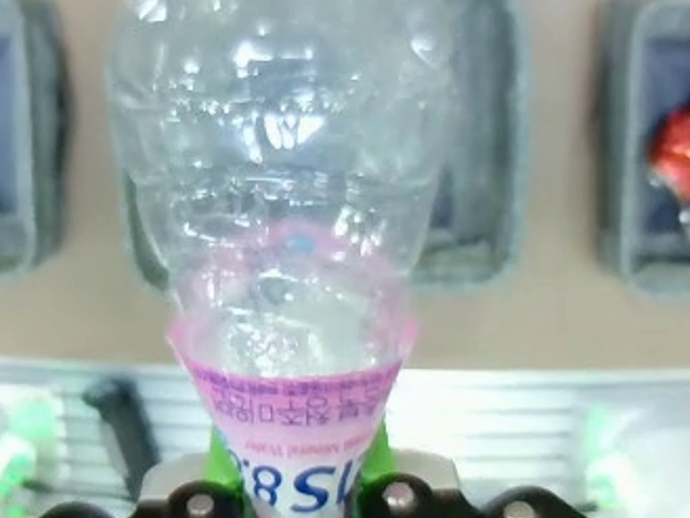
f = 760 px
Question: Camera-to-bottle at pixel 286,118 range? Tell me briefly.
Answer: 10.6 cm or so.

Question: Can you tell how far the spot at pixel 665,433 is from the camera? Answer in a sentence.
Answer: The spot at pixel 665,433 sits about 79.4 cm away.

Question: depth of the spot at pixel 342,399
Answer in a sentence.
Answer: It's 10.2 cm away.

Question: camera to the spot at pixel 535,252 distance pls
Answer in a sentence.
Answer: I'd estimate 62.6 cm.

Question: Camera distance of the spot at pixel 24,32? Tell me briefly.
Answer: Around 49.9 cm.

